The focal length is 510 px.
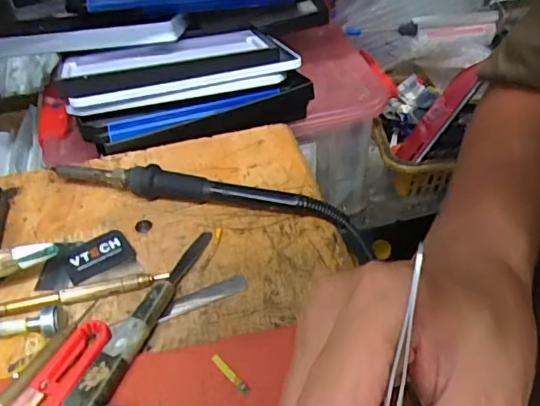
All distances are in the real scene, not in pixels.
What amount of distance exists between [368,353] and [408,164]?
41.0 centimetres

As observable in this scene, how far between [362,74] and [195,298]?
31.3cm

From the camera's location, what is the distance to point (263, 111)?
41.8 cm

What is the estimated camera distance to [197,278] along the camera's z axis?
29.3 cm

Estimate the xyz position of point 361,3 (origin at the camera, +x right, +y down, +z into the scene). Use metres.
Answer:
(0.106, -0.229, 0.606)

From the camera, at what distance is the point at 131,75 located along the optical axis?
15.01 inches

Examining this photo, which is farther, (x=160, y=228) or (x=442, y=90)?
(x=442, y=90)

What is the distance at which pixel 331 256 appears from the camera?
11.85 inches

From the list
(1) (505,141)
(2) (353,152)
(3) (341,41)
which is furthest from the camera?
(3) (341,41)

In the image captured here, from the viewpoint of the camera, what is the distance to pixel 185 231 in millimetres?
321

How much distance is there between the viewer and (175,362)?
249 millimetres

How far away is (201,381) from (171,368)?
1.7 cm

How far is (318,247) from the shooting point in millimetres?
305

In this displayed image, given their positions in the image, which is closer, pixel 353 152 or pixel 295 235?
pixel 295 235

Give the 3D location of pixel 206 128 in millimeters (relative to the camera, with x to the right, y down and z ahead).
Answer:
(-49, -57, 399)

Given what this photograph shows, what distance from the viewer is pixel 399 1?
590 millimetres

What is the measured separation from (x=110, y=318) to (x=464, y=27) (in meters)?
0.51

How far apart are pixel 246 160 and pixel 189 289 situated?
0.386ft

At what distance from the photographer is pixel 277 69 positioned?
0.41 metres

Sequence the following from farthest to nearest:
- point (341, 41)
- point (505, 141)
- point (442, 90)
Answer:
point (442, 90), point (341, 41), point (505, 141)

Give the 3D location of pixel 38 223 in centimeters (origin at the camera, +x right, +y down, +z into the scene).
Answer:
(-14.9, 1.3, 33.0)

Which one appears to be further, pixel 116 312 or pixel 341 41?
pixel 341 41

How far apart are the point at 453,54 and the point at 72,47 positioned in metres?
0.40
